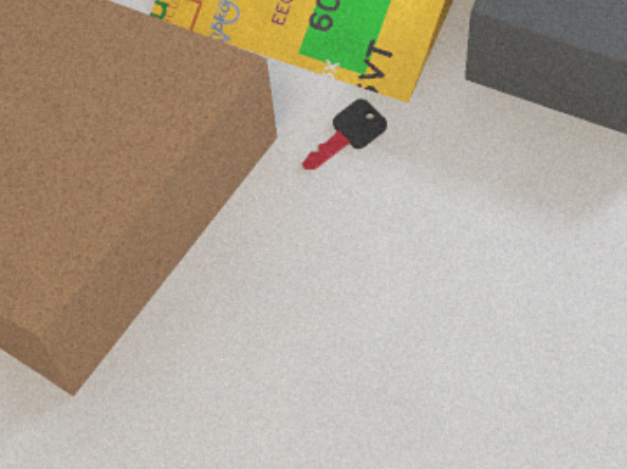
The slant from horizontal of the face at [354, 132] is 2°.
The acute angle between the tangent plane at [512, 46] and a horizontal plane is 90°.
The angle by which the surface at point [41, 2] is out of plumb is 72°.
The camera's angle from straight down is 25°.
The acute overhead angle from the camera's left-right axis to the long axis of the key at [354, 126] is 40°.
